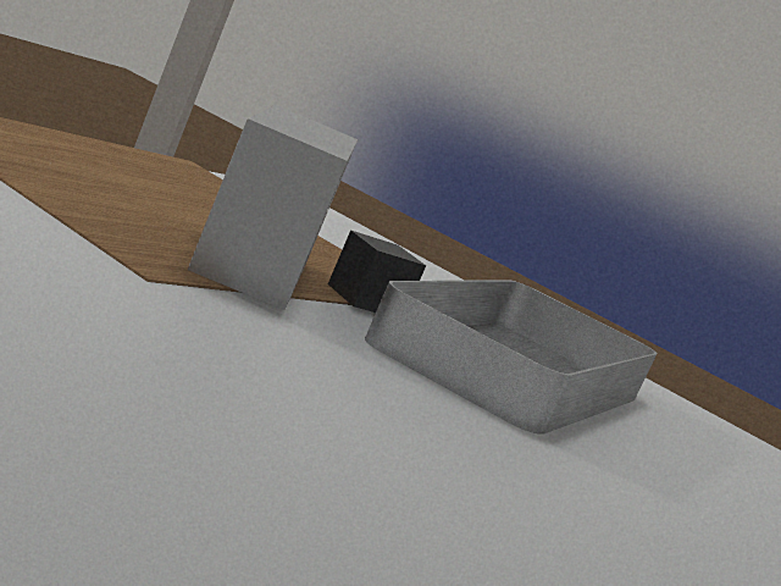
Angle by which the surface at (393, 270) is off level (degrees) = 90
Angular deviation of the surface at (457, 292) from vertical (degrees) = 0
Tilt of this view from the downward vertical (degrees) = 79
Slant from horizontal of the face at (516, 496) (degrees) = 0
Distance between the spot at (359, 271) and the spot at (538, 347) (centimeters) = 17.1
